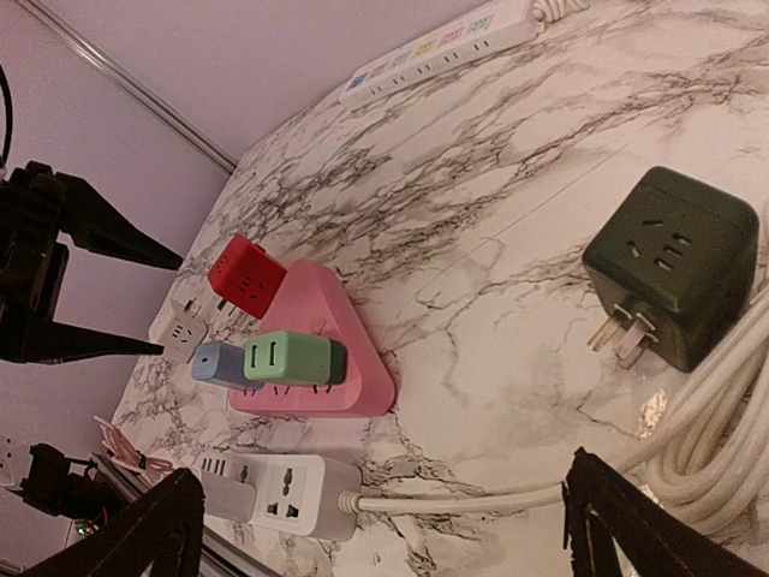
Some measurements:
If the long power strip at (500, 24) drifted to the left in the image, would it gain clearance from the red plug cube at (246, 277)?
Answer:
no
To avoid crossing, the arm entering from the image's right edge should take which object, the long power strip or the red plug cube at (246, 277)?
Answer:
the long power strip
